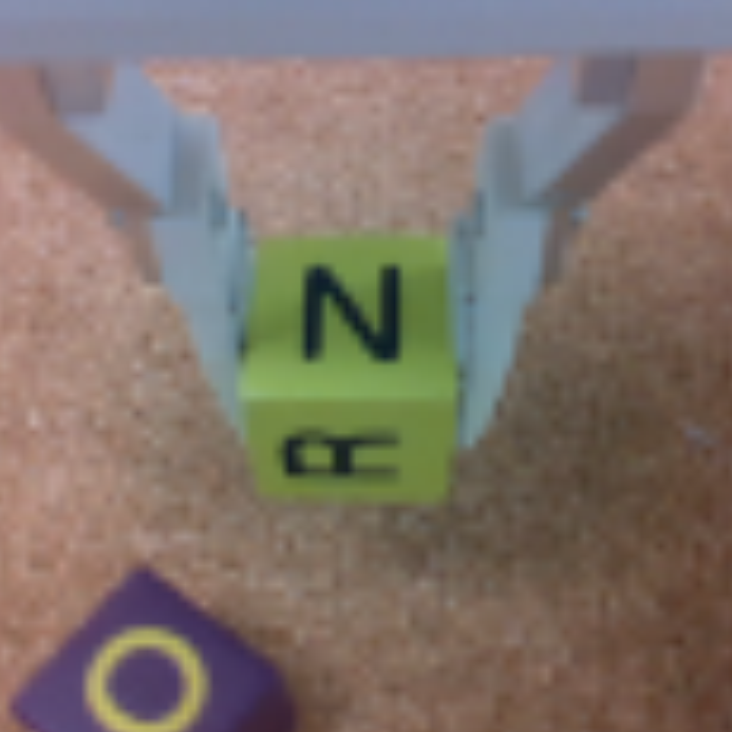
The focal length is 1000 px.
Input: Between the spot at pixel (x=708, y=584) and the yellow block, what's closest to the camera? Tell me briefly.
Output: That would be the yellow block.
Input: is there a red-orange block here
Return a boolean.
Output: false
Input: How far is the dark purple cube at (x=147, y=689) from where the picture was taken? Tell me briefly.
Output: It's 18 cm away.
